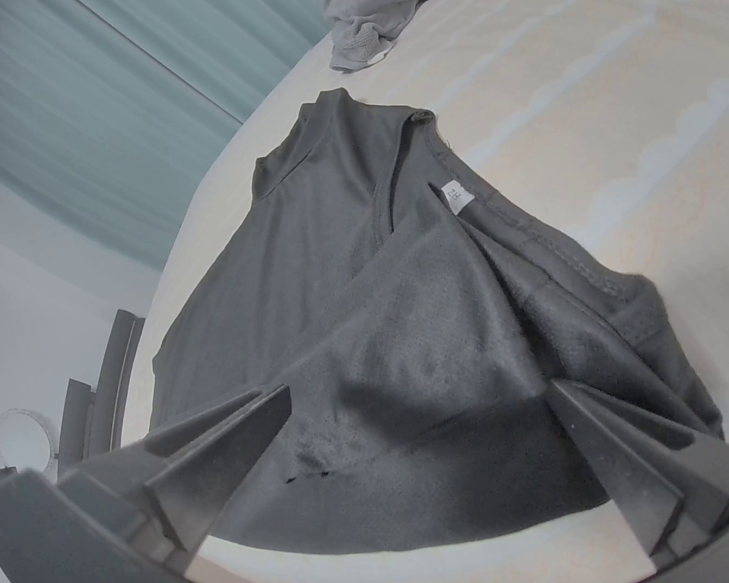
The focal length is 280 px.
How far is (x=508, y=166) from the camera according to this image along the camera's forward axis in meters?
0.117

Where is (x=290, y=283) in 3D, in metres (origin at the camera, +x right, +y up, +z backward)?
(-0.056, 0.005, -0.211)

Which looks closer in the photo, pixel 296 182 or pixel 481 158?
pixel 481 158

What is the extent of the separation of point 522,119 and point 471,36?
5.76 inches

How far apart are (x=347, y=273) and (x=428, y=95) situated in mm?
155

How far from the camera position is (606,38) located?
84 mm

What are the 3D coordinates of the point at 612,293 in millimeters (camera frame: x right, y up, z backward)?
(78, -4, -68)

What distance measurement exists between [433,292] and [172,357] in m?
0.458

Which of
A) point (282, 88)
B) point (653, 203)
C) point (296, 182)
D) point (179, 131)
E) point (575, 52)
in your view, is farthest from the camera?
point (179, 131)

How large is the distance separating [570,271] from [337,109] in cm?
24.5

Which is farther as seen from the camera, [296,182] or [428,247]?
[296,182]

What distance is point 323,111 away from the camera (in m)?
0.267

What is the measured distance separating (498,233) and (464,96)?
118mm

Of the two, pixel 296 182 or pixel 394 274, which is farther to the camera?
pixel 296 182

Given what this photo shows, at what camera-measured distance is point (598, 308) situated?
70mm

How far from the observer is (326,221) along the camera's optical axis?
0.672 feet

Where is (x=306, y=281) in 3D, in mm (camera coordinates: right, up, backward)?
(-40, 6, -196)

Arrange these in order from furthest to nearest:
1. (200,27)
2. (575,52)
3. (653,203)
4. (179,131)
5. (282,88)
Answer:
1. (179,131)
2. (200,27)
3. (282,88)
4. (575,52)
5. (653,203)

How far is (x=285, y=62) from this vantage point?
46.72 inches

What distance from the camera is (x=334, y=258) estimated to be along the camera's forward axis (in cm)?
18.3

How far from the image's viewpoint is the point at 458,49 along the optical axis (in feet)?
0.590

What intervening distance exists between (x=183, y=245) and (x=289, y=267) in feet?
2.557

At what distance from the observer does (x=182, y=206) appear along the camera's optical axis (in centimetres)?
186.4
